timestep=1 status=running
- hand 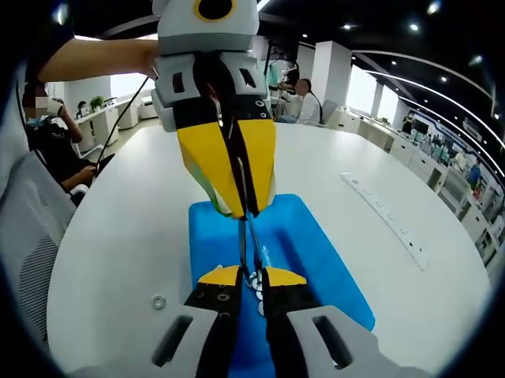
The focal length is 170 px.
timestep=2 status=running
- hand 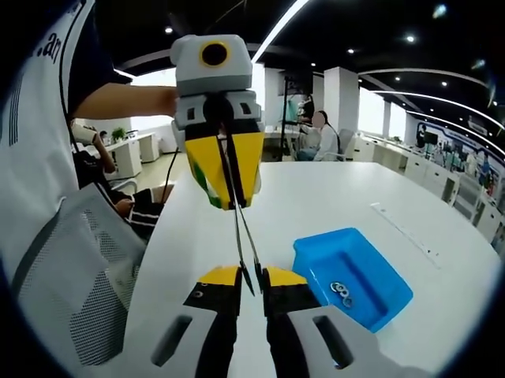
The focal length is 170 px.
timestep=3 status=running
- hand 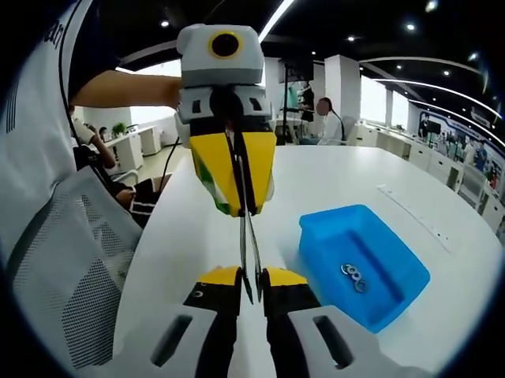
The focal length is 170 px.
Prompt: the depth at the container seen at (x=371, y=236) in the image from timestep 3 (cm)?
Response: approx. 20.2 centimetres

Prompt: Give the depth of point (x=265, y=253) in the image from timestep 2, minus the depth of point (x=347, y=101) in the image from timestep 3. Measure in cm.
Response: -292.4 centimetres

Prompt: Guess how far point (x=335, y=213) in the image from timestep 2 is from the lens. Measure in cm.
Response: approx. 38.4 centimetres

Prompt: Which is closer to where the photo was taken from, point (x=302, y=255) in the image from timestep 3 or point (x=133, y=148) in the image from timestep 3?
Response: point (x=302, y=255) in the image from timestep 3

